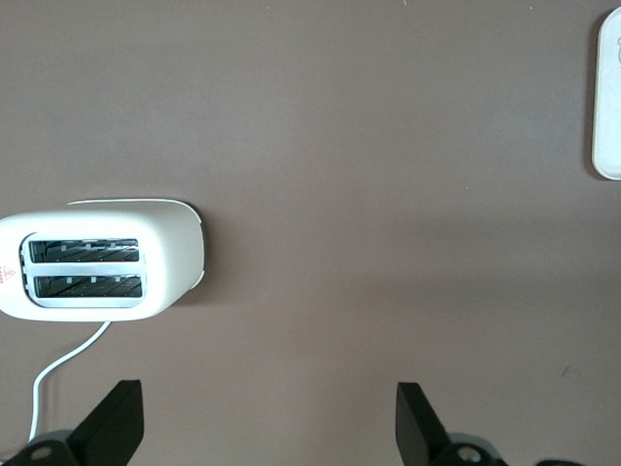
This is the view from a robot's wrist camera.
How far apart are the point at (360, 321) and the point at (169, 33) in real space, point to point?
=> 488 millimetres.
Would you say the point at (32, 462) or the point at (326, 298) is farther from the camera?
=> The point at (326, 298).
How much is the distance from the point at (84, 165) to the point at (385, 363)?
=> 533 millimetres.
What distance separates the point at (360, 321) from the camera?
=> 640 millimetres.
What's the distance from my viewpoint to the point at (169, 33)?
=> 591 millimetres.
